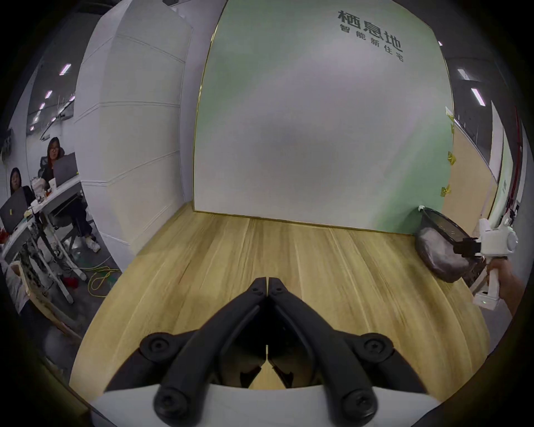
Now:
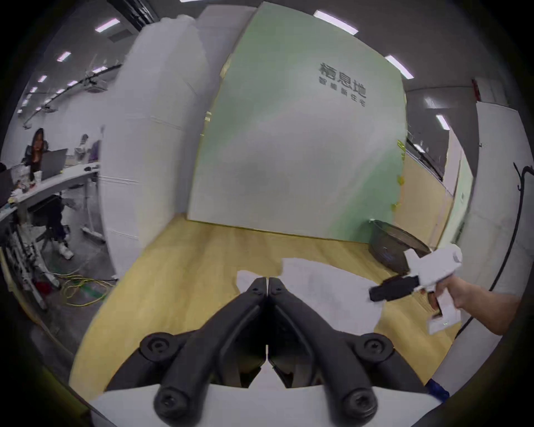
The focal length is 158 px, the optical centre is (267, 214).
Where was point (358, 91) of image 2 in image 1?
[392, 43]
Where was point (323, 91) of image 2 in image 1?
[348, 41]
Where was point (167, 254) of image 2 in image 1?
[160, 260]
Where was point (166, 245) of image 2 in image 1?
[162, 247]
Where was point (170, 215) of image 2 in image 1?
[174, 207]
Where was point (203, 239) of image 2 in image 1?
[206, 237]
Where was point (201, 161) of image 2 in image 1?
[201, 141]
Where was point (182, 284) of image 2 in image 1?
[167, 302]
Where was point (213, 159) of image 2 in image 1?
[215, 136]
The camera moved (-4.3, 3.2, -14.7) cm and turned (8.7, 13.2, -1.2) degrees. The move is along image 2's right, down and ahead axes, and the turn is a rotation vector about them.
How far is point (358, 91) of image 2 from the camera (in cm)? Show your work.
In image 1: (392, 43)
Lens distortion: too large to triangulate
Estimated depth ≈ 58.7 cm
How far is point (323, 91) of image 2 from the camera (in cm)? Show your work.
In image 1: (348, 41)
Lens distortion: too large to triangulate
Estimated depth ≈ 55.9 cm
